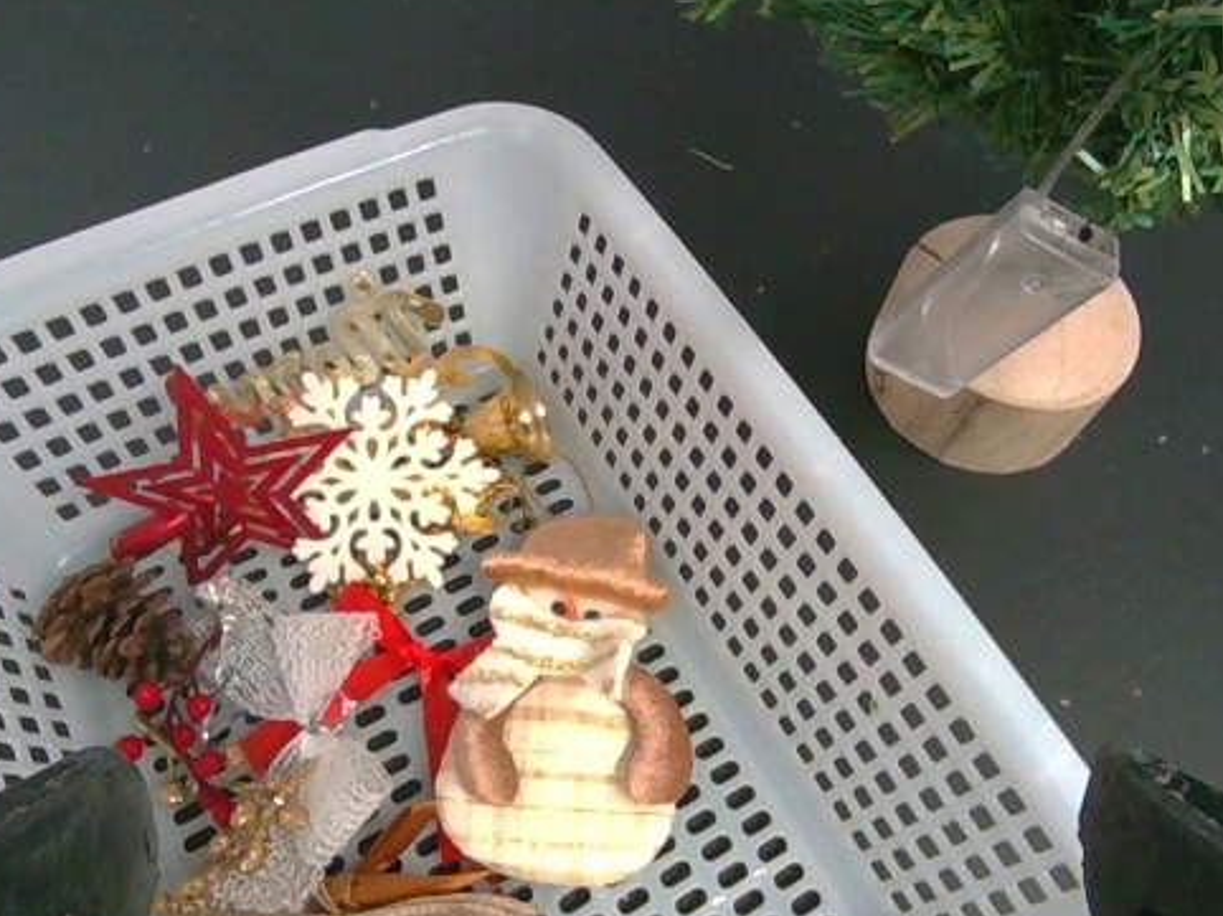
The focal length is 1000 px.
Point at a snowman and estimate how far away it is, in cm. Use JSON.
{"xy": [567, 772], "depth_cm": 31.8}
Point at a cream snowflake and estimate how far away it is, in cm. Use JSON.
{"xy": [392, 488], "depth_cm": 36.0}
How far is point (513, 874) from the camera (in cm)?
30.5
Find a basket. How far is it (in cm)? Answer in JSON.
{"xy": [863, 889], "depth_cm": 31.6}
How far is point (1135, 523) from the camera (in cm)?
39.9
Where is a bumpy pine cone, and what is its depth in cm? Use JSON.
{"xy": [115, 628], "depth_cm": 31.3}
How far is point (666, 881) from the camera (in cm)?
32.5
